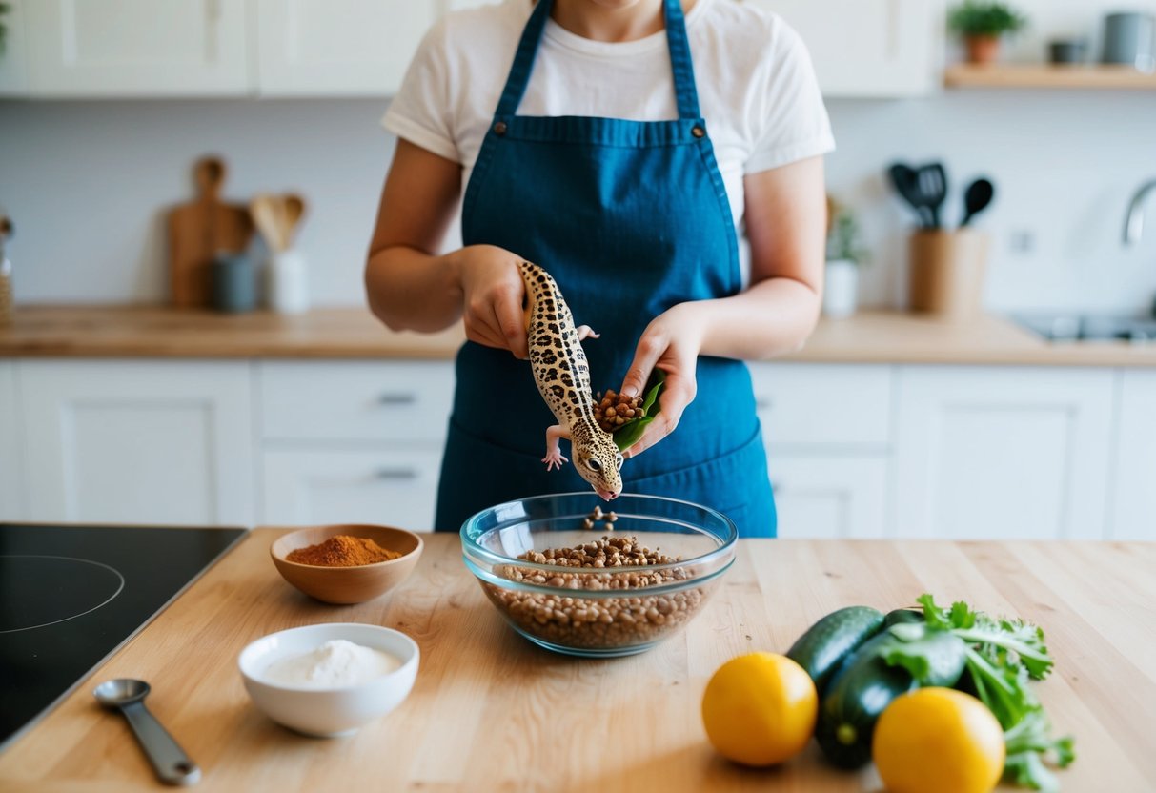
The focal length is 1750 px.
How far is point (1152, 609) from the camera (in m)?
1.579
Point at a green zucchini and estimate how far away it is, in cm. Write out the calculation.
Location: (859, 703)
Edges: (831, 762), (890, 635)
Span in the image = sqrt((890 - 831)**2 + (762 - 635)**2) = 140 px
True span ~ 10.3 cm
Distance = focal length * true span / span in the image = 1750 * 10.3 / 140 = 128.8 cm
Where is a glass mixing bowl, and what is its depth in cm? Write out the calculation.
Location: (607, 590)
Edges: (466, 564), (730, 566)
Span in the image = sqrt((730 - 466)**2 + (566 - 564)**2) = 264 px
True span ~ 22.0 cm
Distance = focal length * true span / span in the image = 1750 * 22.0 / 264 = 145.8 cm
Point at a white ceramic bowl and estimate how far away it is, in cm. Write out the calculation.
Location: (327, 701)
Edges: (246, 684), (415, 673)
Span in the image = sqrt((415 - 246)**2 + (684 - 673)**2) = 169 px
True span ~ 12.6 cm
Distance = focal length * true span / span in the image = 1750 * 12.6 / 169 = 130.5 cm
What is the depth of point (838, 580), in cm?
163.9
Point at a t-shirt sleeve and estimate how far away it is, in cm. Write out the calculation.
Location: (787, 107)
Edges: (785, 164), (791, 28)
Span in the image = sqrt((791 - 785)**2 + (164 - 28)**2) = 136 px
True span ~ 14.5 cm
Distance = focal length * true span / span in the image = 1750 * 14.5 / 136 = 186.6 cm
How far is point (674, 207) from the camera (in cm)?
187.2
